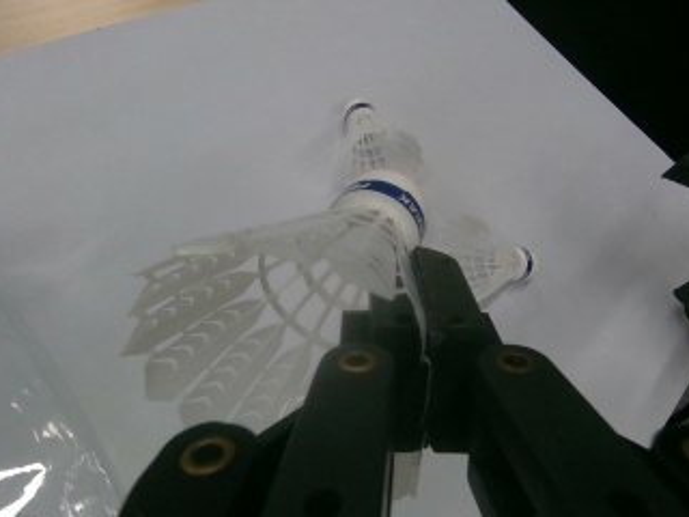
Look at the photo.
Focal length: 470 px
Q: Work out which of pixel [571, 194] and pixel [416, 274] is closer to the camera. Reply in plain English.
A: For pixel [571, 194] versus pixel [416, 274], closer to the camera is pixel [416, 274].
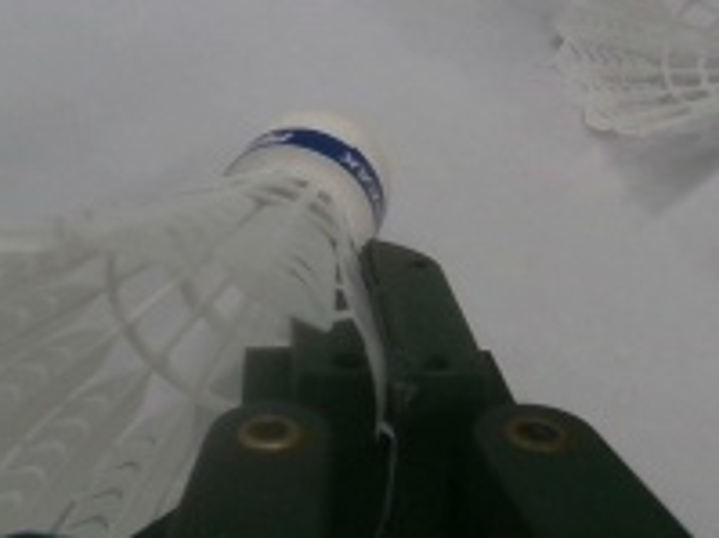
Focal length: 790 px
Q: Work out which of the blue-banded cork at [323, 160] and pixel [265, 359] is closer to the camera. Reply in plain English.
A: For the blue-banded cork at [323, 160] versus pixel [265, 359], closer to the camera is pixel [265, 359].
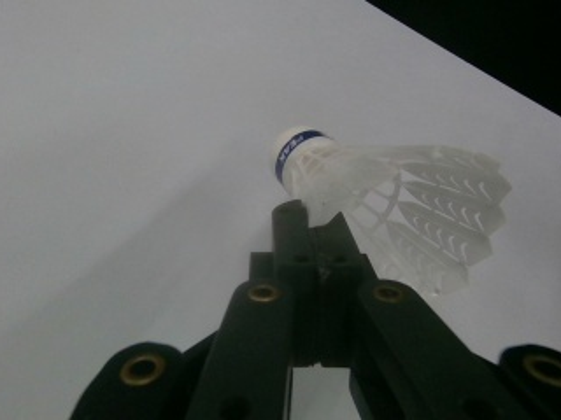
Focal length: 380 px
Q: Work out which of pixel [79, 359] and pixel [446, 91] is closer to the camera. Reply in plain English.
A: For pixel [79, 359] versus pixel [446, 91], closer to the camera is pixel [79, 359].
